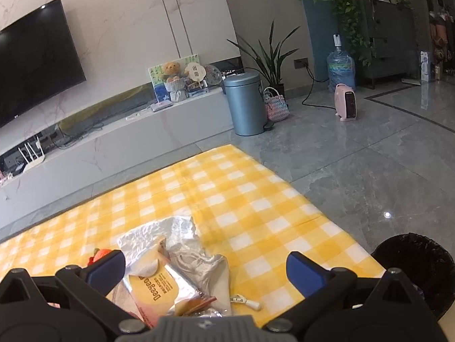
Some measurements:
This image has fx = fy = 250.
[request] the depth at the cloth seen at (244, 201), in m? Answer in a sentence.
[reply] The cloth seen at (244, 201) appears at a camera distance of 0.418m.
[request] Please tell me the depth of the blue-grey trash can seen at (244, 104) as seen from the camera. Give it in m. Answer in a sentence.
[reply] The blue-grey trash can seen at (244, 104) is at a depth of 1.530m.
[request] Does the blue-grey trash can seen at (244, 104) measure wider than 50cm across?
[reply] No.
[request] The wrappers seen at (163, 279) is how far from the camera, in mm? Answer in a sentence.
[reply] From the viewpoint of this photo, the wrappers seen at (163, 279) is 265mm away.
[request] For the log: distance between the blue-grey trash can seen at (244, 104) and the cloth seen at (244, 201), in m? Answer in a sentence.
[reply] As the crow flies, the blue-grey trash can seen at (244, 104) to the cloth seen at (244, 201) is 1.266m.
